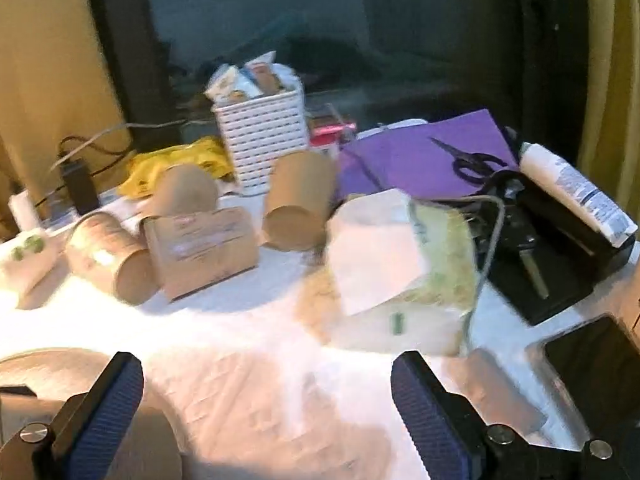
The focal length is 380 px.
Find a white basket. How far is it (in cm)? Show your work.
Position in the image: (263, 129)
Edges: (228, 152), (308, 132)
Size in the image = √((308 − 228)² + (152 − 132)²) = 82 px
Actual size ≈ 9.5 cm
Distance = focal length × actual size / size in the image = 380 × 9.5 / 82 = 44.0 cm
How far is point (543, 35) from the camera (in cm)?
56.7
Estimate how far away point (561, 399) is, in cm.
15.6
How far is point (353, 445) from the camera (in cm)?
18.5
